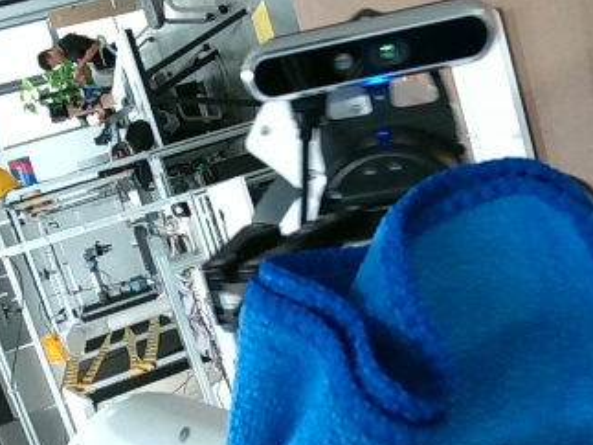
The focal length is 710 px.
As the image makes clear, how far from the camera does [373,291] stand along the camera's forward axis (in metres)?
0.134

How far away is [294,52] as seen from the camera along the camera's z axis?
0.978 feet

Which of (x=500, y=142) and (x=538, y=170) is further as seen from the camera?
(x=500, y=142)

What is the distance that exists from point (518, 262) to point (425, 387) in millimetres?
37

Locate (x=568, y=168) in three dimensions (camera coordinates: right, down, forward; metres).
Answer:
(0.277, -0.055, 0.726)

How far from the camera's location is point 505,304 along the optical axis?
5.60 inches

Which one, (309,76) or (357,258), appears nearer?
(357,258)

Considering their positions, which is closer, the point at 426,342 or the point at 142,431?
the point at 426,342

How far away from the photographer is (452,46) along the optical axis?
0.981 feet

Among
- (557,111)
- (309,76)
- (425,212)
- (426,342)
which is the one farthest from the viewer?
(557,111)

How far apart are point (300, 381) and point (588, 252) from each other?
0.065 m

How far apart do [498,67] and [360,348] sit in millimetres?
720

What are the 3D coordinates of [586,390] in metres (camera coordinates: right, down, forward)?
(0.059, 0.034, 0.141)

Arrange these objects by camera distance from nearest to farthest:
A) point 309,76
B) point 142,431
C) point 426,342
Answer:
point 426,342
point 309,76
point 142,431

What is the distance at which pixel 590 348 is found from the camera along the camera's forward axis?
0.465ft

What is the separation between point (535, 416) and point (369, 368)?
4.2 centimetres

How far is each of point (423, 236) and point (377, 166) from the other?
176 mm

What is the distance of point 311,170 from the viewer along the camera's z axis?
0.337 m

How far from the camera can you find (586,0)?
641mm

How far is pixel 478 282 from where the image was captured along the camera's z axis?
5.62 inches

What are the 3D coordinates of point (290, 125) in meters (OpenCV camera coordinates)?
(-0.002, -0.046, 0.350)

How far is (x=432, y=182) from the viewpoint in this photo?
0.147m
